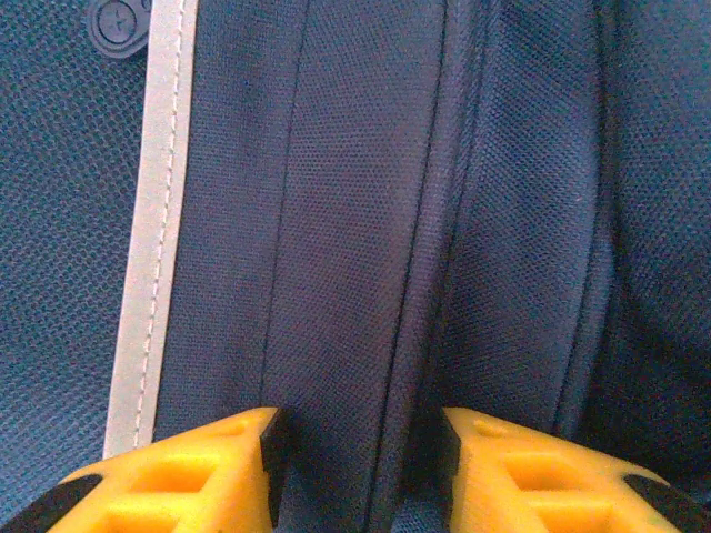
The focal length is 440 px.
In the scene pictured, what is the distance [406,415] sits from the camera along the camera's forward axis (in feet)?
0.283

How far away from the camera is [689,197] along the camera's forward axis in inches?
3.16

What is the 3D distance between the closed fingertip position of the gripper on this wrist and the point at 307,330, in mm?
24

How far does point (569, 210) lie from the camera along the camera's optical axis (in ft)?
0.296

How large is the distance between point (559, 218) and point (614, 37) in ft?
0.120

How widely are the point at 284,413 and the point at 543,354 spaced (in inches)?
2.23

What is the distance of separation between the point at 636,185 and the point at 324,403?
0.254 ft

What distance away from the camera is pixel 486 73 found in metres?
0.083

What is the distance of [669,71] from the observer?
80 mm

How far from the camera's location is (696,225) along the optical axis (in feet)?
0.263

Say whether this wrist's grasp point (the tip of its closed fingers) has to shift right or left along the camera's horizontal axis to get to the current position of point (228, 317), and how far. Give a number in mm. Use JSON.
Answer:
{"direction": "left", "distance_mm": 32}

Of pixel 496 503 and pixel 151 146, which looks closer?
pixel 496 503

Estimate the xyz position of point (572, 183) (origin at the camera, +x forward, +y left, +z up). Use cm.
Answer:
(9.0, -4.5, 1.8)

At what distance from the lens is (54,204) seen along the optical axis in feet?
0.371

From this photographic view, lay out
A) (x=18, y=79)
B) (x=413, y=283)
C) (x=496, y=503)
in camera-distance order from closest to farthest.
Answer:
(x=496, y=503), (x=413, y=283), (x=18, y=79)

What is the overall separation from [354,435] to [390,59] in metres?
0.074

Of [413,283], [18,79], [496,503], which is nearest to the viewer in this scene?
[496,503]

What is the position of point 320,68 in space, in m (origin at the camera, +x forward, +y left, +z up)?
(0.089, 0.007, 0.041)

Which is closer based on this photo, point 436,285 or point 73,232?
point 436,285

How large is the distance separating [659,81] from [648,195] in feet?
0.069

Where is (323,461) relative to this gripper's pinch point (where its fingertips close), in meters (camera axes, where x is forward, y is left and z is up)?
(0.001, 0.008, -0.007)

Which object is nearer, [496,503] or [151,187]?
[496,503]

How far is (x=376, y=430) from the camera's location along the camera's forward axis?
0.087 meters

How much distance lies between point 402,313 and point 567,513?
0.132 ft

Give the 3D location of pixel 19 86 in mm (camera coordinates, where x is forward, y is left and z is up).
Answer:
(109, 83, 46)

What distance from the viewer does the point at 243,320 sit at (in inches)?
4.16
